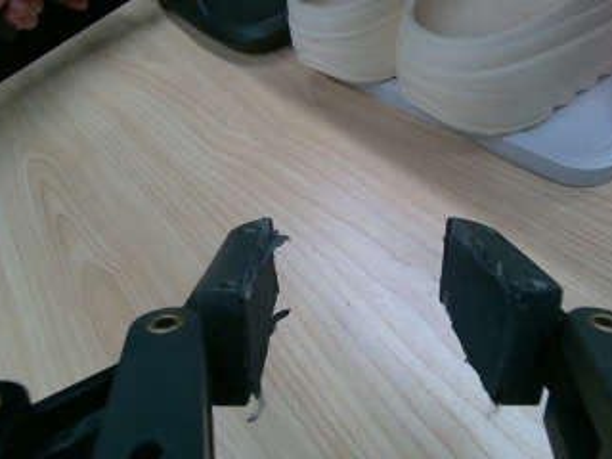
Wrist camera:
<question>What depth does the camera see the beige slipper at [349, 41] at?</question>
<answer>Approximately 9.2 inches</answer>
